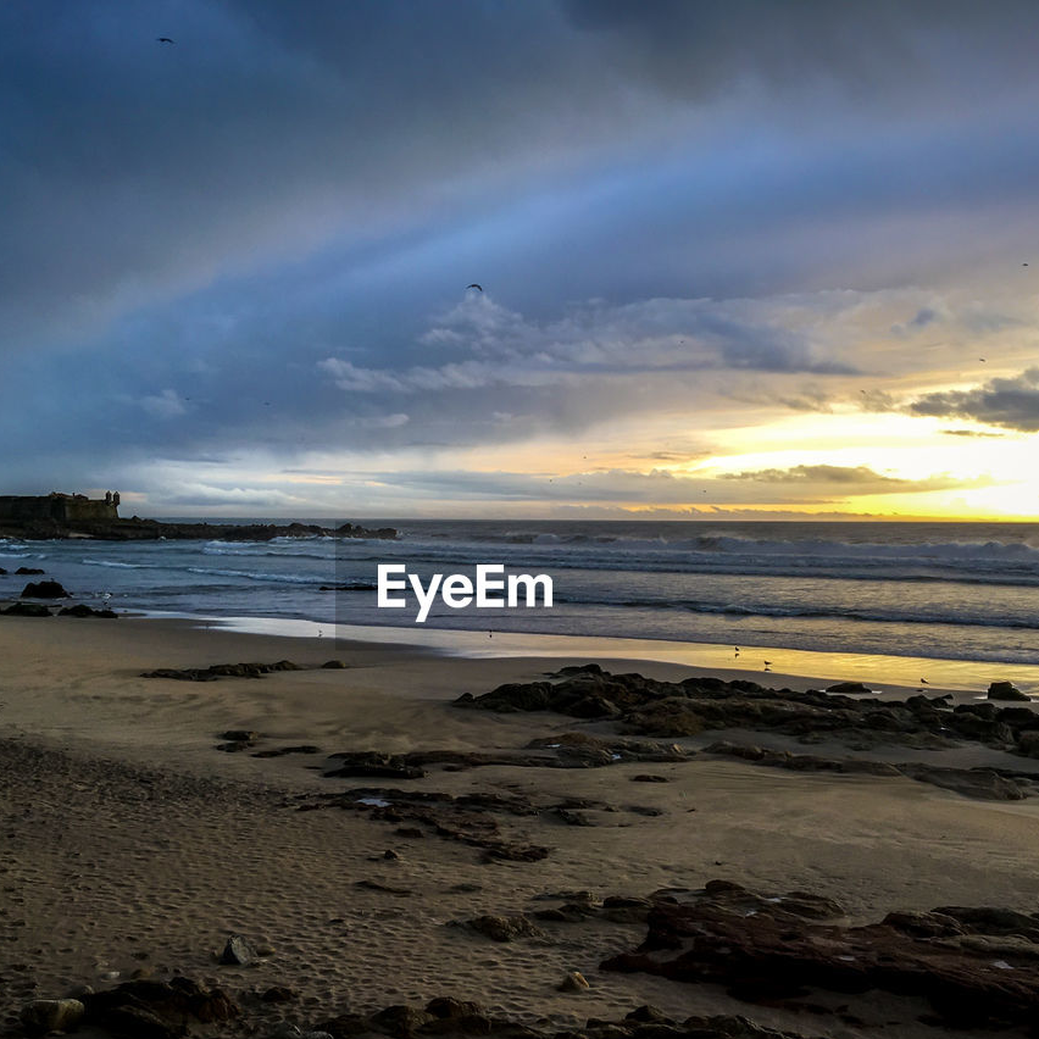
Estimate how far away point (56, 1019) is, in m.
3.691
